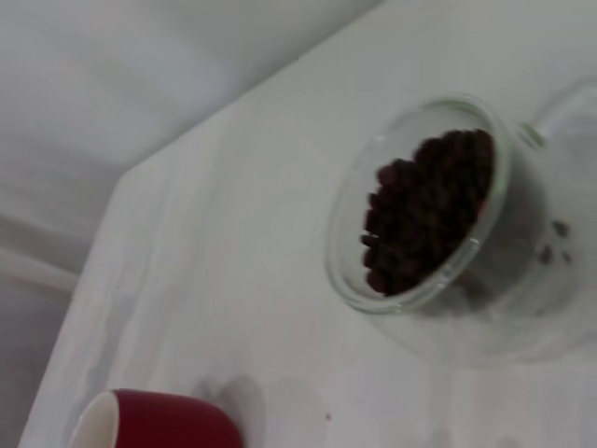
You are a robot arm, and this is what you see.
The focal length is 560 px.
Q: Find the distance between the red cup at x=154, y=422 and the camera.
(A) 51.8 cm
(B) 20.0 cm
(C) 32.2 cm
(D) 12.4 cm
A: C
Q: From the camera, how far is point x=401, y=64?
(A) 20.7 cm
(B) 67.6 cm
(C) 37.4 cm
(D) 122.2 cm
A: C
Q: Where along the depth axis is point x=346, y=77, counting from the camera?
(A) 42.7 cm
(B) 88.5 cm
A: A
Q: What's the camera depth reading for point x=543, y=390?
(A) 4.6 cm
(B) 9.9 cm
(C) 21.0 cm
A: C
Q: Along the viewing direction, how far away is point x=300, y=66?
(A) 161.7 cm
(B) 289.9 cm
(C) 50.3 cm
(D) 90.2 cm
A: C
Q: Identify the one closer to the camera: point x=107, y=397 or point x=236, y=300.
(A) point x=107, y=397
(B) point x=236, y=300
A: A
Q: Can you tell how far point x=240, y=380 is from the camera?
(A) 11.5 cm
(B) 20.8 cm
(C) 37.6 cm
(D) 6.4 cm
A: C
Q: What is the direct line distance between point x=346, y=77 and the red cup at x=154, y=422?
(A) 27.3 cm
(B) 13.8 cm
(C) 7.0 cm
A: A
